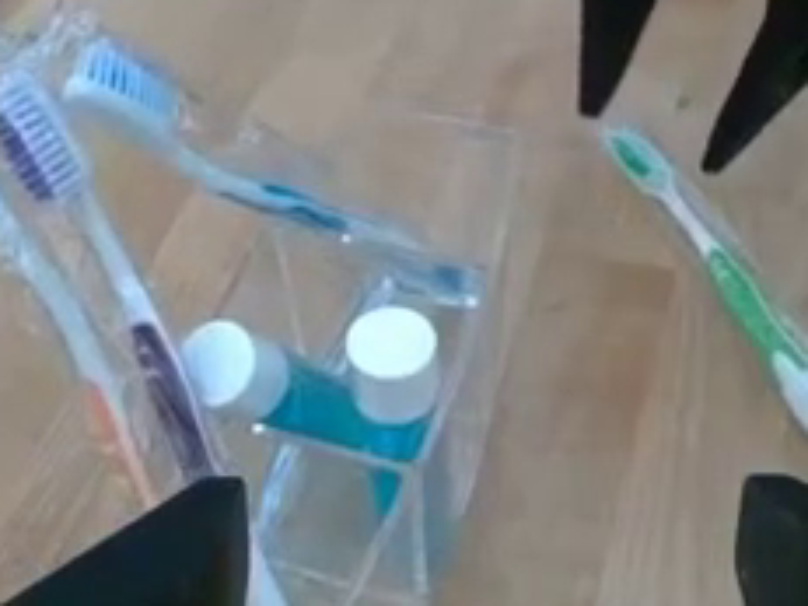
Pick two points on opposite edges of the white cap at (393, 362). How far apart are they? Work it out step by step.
Real size ≈ 2.8 cm
Endpoints: (393, 306), (393, 422)
Size in the image = 422 - 306 = 116 px
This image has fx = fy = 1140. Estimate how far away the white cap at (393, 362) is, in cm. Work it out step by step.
Depth = focal length * real size / size in the image = 1140 * 2.8 / 116 = 27.5 cm
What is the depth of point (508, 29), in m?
0.501
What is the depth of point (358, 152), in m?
0.457
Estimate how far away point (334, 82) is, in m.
0.486
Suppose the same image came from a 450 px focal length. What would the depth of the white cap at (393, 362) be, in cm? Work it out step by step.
Depth = focal length * real size / size in the image = 450 * 2.8 / 116 = 10.9 cm
